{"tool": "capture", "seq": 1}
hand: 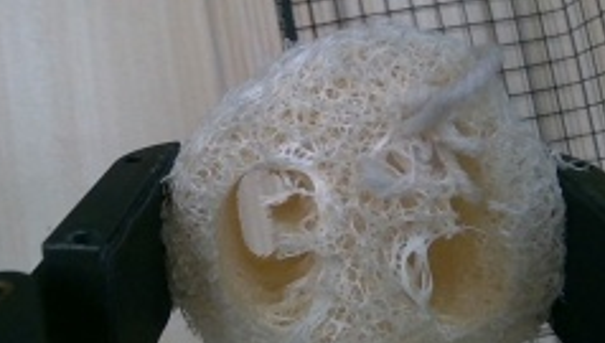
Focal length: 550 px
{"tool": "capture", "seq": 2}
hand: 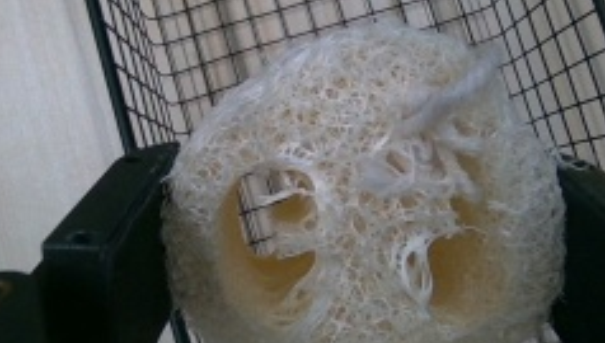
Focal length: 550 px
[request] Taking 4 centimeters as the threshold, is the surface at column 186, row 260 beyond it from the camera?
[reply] yes
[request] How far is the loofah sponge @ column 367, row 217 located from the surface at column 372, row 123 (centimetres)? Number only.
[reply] 1.2
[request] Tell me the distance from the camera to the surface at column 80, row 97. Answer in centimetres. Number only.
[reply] 23.5
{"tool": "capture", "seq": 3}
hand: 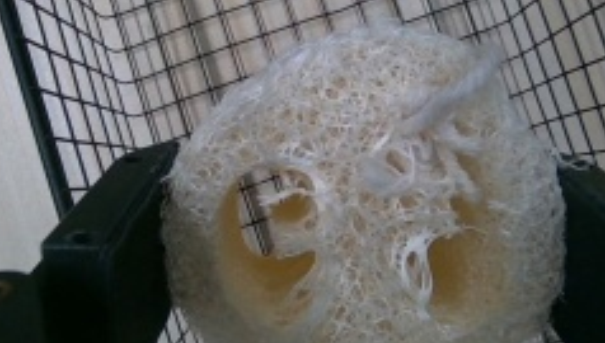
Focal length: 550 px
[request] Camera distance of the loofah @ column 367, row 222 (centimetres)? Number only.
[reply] 7.3
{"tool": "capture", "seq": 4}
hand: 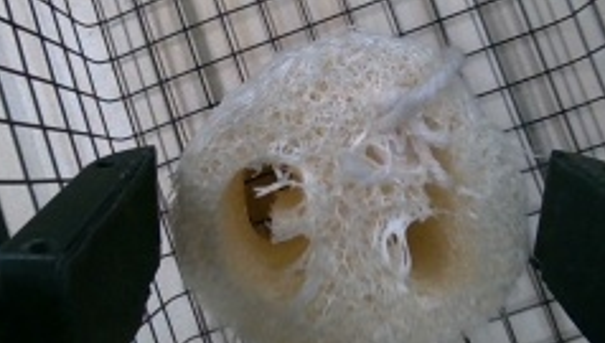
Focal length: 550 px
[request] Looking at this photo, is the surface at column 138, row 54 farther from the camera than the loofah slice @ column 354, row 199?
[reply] yes
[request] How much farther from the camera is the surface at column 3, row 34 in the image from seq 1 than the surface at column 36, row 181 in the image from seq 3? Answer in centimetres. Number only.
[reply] 5.1
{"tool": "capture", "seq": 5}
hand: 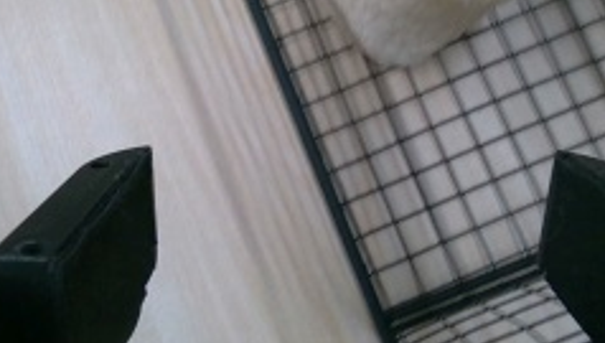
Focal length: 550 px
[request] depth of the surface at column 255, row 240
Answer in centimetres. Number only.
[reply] 20.0
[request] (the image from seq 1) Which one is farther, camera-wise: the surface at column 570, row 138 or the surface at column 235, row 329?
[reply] surface at column 570, row 138
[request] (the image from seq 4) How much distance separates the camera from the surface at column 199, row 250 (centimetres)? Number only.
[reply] 9.8
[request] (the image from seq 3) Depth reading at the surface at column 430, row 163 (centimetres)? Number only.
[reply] 7.3
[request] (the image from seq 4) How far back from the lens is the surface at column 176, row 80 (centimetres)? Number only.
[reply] 17.7
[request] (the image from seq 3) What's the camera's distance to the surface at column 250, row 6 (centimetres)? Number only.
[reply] 20.9
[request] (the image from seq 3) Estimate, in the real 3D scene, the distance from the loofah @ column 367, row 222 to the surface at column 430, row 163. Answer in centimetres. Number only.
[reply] 1.1
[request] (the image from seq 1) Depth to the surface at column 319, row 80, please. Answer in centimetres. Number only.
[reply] 7.2
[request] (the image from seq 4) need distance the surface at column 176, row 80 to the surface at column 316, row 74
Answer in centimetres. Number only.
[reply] 9.8
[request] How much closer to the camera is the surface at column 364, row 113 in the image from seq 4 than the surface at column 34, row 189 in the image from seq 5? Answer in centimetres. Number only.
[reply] 11.3
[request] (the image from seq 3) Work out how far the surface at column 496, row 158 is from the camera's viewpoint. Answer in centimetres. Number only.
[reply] 7.3
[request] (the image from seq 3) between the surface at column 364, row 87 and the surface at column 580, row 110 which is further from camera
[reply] surface at column 580, row 110
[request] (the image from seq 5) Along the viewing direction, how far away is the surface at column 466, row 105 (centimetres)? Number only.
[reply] 20.0
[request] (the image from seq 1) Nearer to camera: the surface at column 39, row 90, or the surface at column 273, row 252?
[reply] surface at column 273, row 252
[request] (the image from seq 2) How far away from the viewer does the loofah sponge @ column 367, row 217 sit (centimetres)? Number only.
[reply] 7.3
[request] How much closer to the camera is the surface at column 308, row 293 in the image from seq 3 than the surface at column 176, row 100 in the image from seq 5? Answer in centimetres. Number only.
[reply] 12.6
